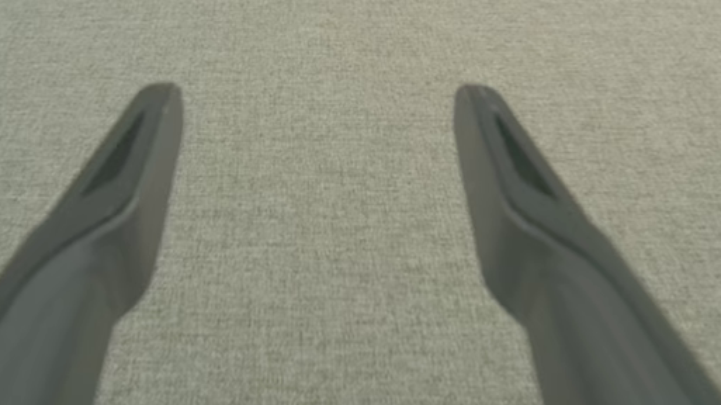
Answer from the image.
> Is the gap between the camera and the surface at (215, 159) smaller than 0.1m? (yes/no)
no
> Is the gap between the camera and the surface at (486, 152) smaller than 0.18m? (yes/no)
yes
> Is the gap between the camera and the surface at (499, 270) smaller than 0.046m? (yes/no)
no
